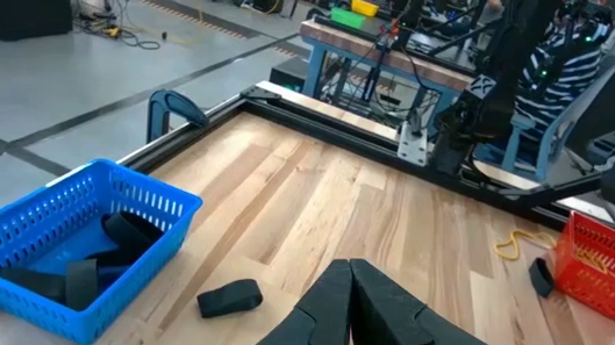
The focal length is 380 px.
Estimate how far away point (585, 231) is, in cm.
56.2
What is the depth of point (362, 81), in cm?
287.3
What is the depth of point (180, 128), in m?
0.523
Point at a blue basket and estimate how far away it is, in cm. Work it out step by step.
Pixel: (42, 232)
Opposite edges: (2, 309), (129, 170)
Apparent span = sqrt((129 - 2)**2 + (309 - 170)**2) = 188 px
Actual span ~ 14.7 cm
Depth = focal length * actual span / apparent span = 380 * 14.7 / 188 = 29.7 cm
